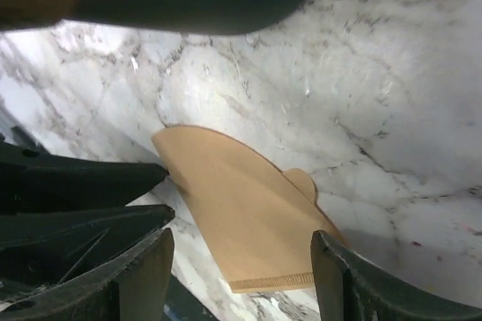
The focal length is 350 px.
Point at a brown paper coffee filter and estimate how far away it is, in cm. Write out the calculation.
Location: (256, 221)
Edges: (217, 132), (298, 287)
Apparent size = sqrt((298 - 217)^2 + (287 - 132)^2) = 175 px
Physical size: about 9.3 cm
Distance = focal length * physical size / apparent size = 350 * 9.3 / 175 = 18.6 cm
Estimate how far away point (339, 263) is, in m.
0.103
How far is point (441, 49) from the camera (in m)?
0.097
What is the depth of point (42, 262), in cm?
19.4
